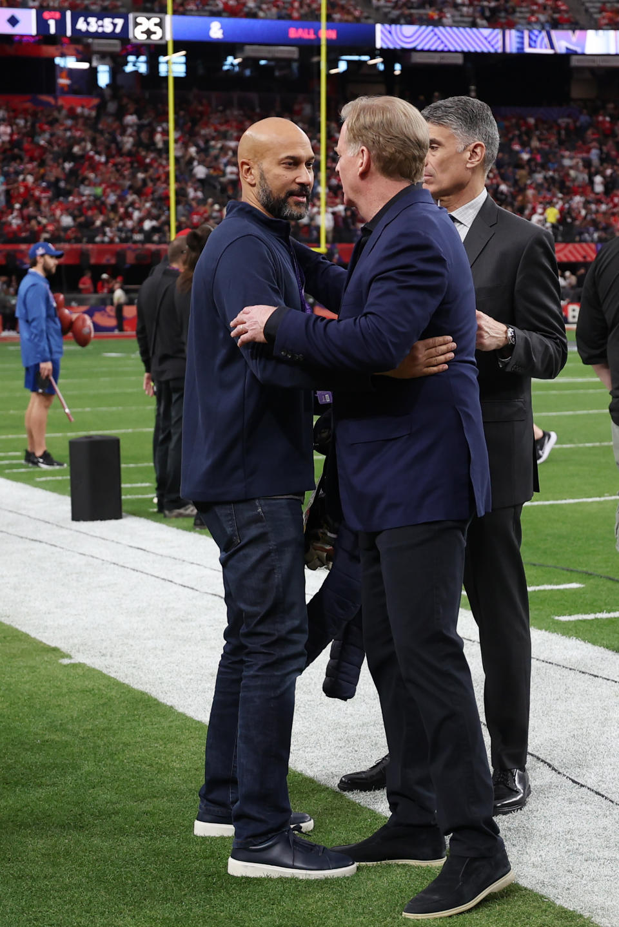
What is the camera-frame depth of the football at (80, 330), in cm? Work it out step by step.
Opposite edges: (82, 313), (82, 347)
True size parallel to the image plane ≈ 38.4 cm
Apparent size = 347 − 313 = 34 px
Focal length ≈ 1260 px
Depth = focal length × true size / apparent size = 1260 × 38.4 / 34 = 1423.1 cm
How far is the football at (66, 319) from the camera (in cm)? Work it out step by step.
Opposite edges: (62, 307), (69, 333)
True size parallel to the image plane ≈ 28.8 cm
Apparent size = √((69 − 62)² + (333 − 307)²) = 27 px
Depth = focal length × true size / apparent size = 1260 × 28.8 / 27 = 1344.0 cm
